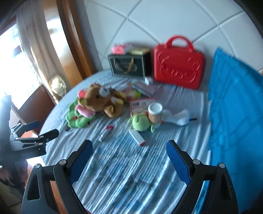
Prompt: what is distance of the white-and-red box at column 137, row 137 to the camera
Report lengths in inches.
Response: I'd estimate 14.4 in.

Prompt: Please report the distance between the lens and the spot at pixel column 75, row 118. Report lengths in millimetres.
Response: Roughly 489 mm from the viewpoint.

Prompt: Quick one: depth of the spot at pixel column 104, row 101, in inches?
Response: About 15.4 in from the camera.

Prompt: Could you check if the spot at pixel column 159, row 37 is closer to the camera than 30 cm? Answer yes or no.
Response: no

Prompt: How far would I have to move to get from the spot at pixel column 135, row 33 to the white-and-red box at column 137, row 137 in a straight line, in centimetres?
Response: Somewhere around 65.7 cm.

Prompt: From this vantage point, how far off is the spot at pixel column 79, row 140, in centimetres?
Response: 40.8 cm or so.

